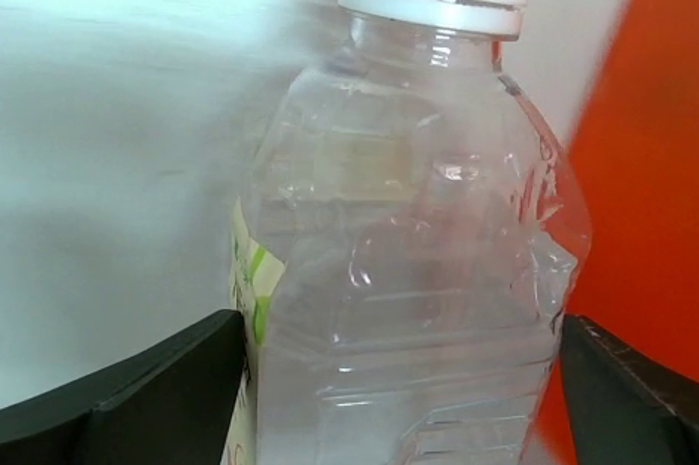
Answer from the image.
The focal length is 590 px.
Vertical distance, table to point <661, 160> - 4.4 centimetres
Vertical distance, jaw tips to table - 5.6 centimetres
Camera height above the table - 17.3 centimetres
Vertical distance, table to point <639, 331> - 6.4 centimetres
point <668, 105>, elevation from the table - 3.7 centimetres
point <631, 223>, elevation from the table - 4.3 centimetres
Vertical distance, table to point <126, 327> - 0.0 centimetres
